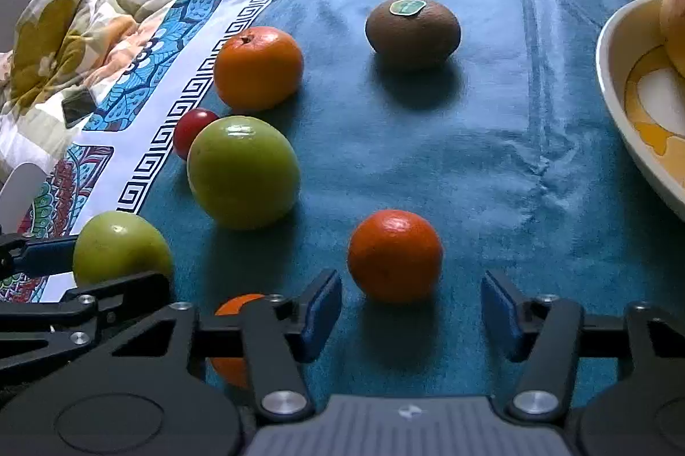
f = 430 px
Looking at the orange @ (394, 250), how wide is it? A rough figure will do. about 32 millimeters
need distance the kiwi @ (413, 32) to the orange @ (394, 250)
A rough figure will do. about 144 millimeters
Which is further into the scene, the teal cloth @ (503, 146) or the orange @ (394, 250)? the teal cloth
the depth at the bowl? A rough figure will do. about 215 millimeters
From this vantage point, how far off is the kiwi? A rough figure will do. about 235 millimeters
